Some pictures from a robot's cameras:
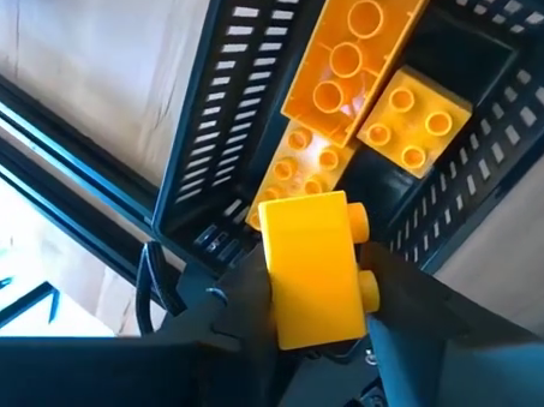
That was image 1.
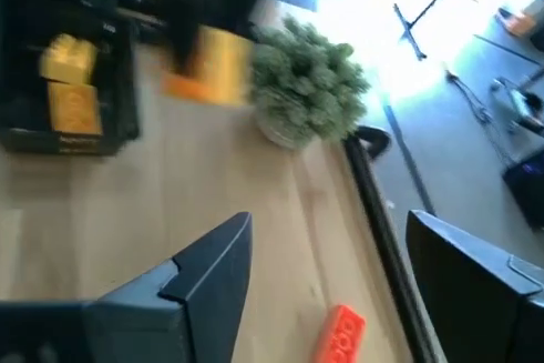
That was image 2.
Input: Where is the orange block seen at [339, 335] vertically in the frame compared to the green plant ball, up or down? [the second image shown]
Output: down
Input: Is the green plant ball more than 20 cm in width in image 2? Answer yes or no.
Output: No
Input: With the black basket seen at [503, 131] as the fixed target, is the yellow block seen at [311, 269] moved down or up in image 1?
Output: up
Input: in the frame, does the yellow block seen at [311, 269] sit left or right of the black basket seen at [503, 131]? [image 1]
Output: left
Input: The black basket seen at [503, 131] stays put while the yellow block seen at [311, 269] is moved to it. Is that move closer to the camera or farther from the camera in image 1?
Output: farther
